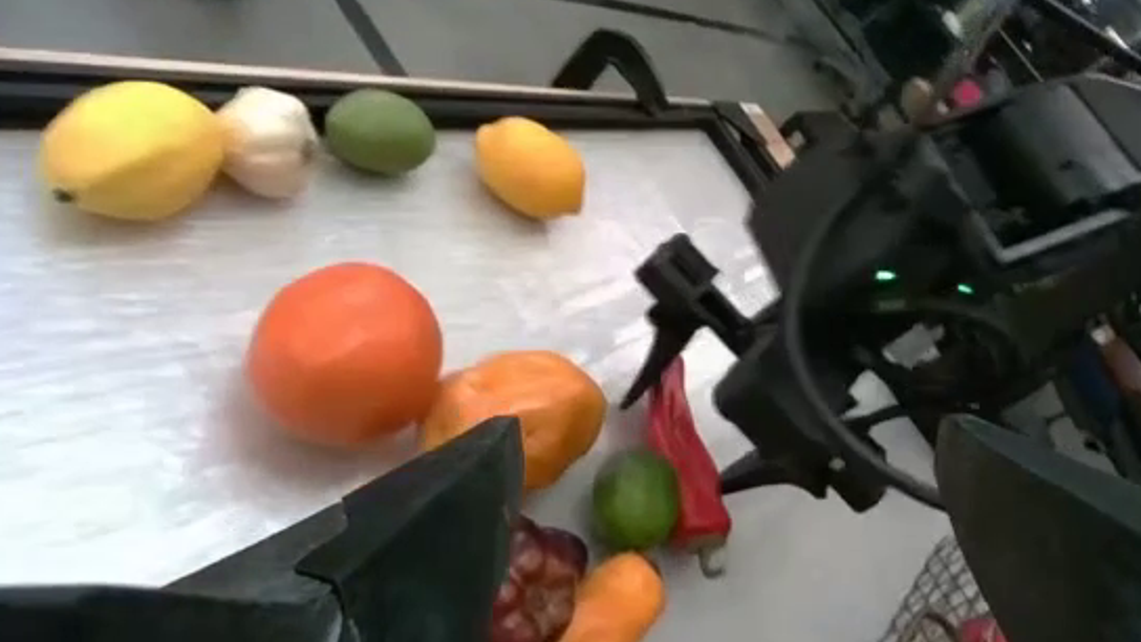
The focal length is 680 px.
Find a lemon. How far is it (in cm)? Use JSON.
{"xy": [131, 143], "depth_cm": 25.5}
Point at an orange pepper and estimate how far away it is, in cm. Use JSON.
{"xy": [621, 594], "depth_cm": 30.7}
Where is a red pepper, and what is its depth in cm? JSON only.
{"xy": [699, 531], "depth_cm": 36.4}
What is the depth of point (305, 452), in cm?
28.2
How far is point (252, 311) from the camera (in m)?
0.300
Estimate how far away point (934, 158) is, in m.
0.251
